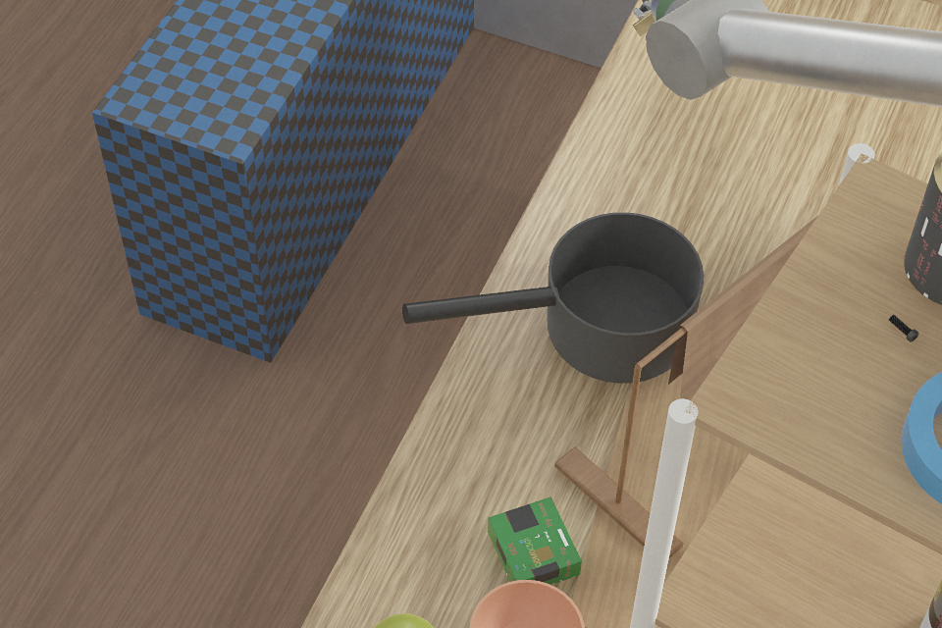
Operator: Tell me how far it is between the bolt seen at x=904, y=329 and the pot seen at x=606, y=292. Measure in meters.
Robot: About 0.81 m
Operator: which is nearer, the spot at x=860, y=152 or the box seen at x=534, y=544
Robot: The spot at x=860, y=152
Operator: So how far away from us is the pot seen at x=606, y=292 in this picture in meters?
Robot: About 2.07 m
Operator: I want to know how far the bolt seen at x=904, y=329 is from the camera. Measure in meters.
Robot: About 1.28 m
